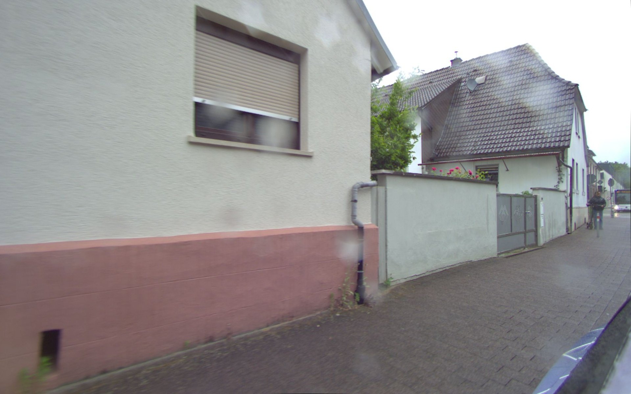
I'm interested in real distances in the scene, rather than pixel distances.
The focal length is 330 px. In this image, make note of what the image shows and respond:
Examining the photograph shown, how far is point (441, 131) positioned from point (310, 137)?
14885mm

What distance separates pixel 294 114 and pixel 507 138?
13.5m

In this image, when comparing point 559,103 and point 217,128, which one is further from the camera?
point 559,103

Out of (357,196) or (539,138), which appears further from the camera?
(539,138)

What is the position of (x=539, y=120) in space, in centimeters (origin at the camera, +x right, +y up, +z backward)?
(997, 306, -1426)

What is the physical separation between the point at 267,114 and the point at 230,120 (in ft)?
11.0

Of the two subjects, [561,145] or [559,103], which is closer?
[561,145]

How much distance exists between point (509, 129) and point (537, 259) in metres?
9.02

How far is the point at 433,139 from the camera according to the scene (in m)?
16.2

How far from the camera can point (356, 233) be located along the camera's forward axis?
453 centimetres

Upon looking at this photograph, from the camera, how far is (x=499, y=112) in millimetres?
15897

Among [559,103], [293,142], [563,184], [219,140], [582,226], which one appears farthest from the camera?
[582,226]

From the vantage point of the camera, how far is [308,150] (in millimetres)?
4176

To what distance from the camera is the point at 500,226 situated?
8444 mm

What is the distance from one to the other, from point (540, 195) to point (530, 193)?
0.92 m

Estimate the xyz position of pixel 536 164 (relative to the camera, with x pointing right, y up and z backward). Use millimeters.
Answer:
(9417, 1165, -13621)

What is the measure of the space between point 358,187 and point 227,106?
2.17 metres

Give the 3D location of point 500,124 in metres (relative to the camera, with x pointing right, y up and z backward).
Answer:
(8.94, 3.15, -15.45)

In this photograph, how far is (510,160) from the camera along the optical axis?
14.2 m

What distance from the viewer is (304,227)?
4.07 m

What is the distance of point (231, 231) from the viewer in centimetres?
346

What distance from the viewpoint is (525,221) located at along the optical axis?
31.7 feet

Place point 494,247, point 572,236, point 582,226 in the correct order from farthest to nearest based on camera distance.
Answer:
point 582,226, point 572,236, point 494,247
